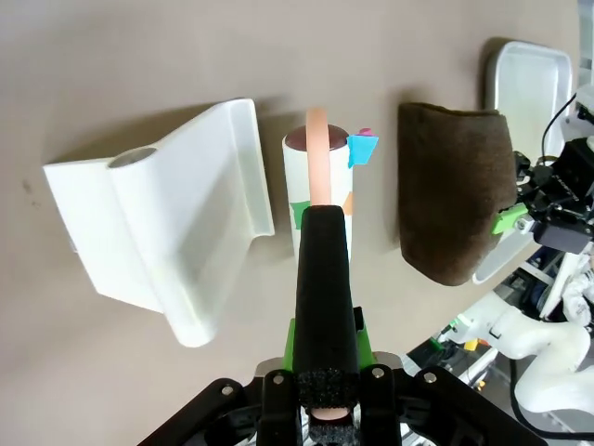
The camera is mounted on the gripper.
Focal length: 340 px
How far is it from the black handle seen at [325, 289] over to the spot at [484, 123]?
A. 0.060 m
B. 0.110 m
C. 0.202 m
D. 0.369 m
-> C
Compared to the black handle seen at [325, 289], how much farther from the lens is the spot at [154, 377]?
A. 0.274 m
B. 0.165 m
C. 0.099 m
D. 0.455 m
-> B
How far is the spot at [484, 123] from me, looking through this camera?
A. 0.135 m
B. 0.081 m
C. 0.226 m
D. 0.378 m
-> C
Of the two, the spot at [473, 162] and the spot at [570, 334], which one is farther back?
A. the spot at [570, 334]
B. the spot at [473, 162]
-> A
